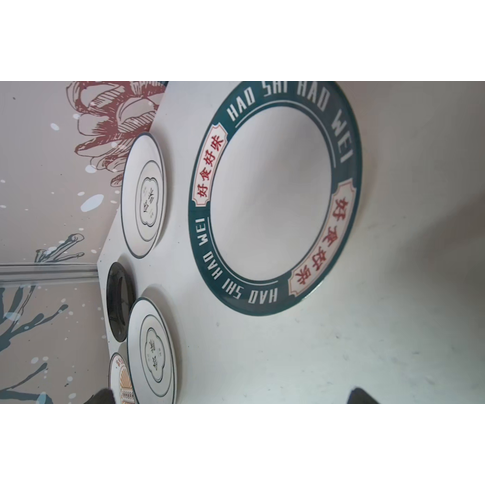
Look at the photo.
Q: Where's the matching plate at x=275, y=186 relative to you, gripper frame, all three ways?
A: Right: 38mm, then up: 56mm, then forward: 133mm.
